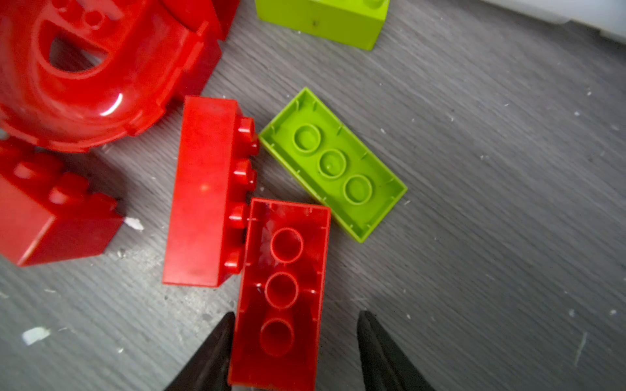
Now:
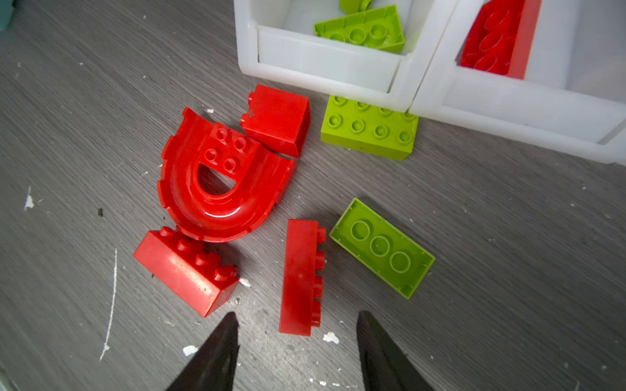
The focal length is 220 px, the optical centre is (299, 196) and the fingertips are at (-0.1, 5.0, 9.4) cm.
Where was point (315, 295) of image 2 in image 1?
[230, 220]
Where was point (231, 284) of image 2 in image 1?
[98, 220]
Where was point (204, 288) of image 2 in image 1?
[23, 213]
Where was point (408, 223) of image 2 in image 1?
[378, 134]
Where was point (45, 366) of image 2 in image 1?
out of view
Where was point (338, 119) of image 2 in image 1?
out of view
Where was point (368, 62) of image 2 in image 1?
out of view
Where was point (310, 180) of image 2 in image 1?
[241, 73]
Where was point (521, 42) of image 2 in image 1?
out of view
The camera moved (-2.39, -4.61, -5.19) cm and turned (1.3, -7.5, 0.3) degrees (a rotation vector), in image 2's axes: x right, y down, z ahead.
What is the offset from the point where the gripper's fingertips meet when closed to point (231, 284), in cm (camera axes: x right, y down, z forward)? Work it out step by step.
Match in image 1: (98, 220)
Lens distortion: small
Corrected for the turn = (98, 220) rotated by (-1.3, 7.5, -0.3) degrees = (145, 223)
Parallax in x = 145 - 231 = -86 px
Pixels from centre = 145 - 299 = -154 px
Depth = (focal length * move right - pixels from centre * move ahead) / parallax = (220 * (-2.39) - (-154) * (-5.19)) / (-86) = (-525.8 - 799.26) / (-86) = -1325.06 / (-86) = 15.4 cm
Right of the camera ~ -4.8 cm
Down from the camera ~ 5.7 cm
From the fingertips = (right, down, depth) - fingertips = (-4.8, 5.7, 15.4) - (-0.1, 5.0, 9.4) = (-4.7, 0.7, 6.0) cm
Between the fingers? no
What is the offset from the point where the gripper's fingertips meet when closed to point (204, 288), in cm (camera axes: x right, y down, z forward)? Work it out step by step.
Match in image 1: (23, 213)
Lens distortion: small
Corrected for the turn = (23, 213) rotated by (-1.3, 7.5, -0.3) degrees = (87, 217)
Parallax in x = 87 - 204 = -117 px
Pixels from centre = 87 - 299 = -212 px
Depth = (focal length * move right - pixels from centre * move ahead) / parallax = (220 * (-2.39) - (-212) * (-5.19)) / (-117) = (-525.8 - 1100.28) / (-117) = -1626.08 / (-117) = 13.9 cm
Right of the camera ~ -6.0 cm
Down from the camera ~ 5.4 cm
From the fingertips = (right, down, depth) - fingertips = (-6.0, 5.4, 13.9) - (-0.1, 5.0, 9.4) = (-5.9, 0.4, 4.5) cm
Between the fingers? no
